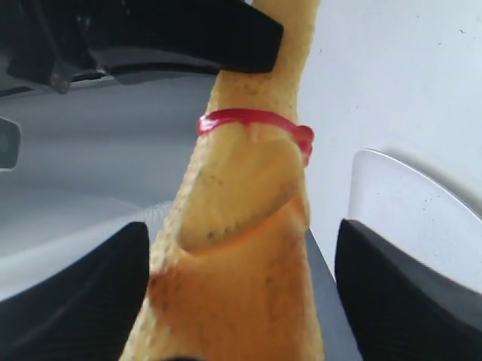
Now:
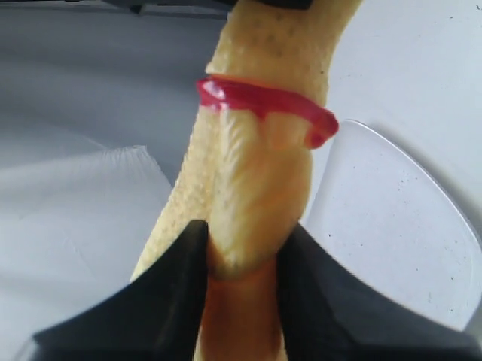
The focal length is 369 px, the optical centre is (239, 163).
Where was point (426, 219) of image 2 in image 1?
[457, 235]
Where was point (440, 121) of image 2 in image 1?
[449, 140]
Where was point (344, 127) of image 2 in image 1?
[361, 157]
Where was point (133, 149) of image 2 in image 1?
[164, 205]
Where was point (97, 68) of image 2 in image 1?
[124, 136]
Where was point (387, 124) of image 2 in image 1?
[401, 149]
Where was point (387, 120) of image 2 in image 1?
[400, 145]
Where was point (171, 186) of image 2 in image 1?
hidden
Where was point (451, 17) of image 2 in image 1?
[439, 45]
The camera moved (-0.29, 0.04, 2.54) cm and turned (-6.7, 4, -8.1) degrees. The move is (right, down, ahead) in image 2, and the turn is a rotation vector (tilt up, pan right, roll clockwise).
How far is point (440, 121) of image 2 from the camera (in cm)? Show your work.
Same point in image 1: (449, 140)
Lens distortion: small
Corrected for the turn = (449, 140) rotated by (6.7, -4, 8.1) degrees = (422, 125)
Parallax in x = 422 - 440 = -18 px
Pixels from centre = 422 - 239 = 183 px
Depth = (focal length * move right - pixels from centre * move ahead) / parallax = (369 * (-0.29) - 183 * 2.54) / (-18) = (-107.01 - 464.82) / (-18) = -571.83 / (-18) = 31.8 cm
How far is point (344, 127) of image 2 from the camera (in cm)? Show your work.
Same point in image 1: (361, 157)
Lens distortion: small
Corrected for the turn = (361, 157) rotated by (6.7, -4, 8.1) degrees = (336, 130)
Parallax in x = 336 - 344 = -8 px, too small to triangulate
Estimated depth: about 44.6 cm
